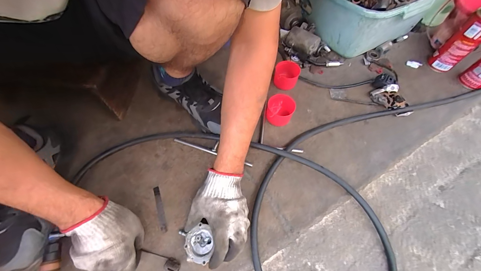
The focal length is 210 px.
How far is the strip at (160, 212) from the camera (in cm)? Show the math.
Endpoints: (156, 186), (164, 232)
True size ≈ 9.6 cm
Size in the image = √((164 - 156)² + (232 - 186)²) = 47 px
Depth = focal length × true size / size in the image = 210 × 9.6 / 47 = 42.9 cm
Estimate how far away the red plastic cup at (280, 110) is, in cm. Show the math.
Endpoints: (280, 93), (280, 126)
True size ≈ 8.3 cm
Size in the image = 126 - 93 = 33 px
Depth = focal length × true size / size in the image = 210 × 8.3 / 33 = 52.8 cm
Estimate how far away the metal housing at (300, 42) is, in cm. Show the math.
Endpoints: (287, 33), (317, 49)
True size ≈ 10.3 cm
Size in the image = √((317 - 287)² + (49 - 33)²) = 34 px
Depth = focal length × true size / size in the image = 210 × 10.3 / 34 = 63.6 cm
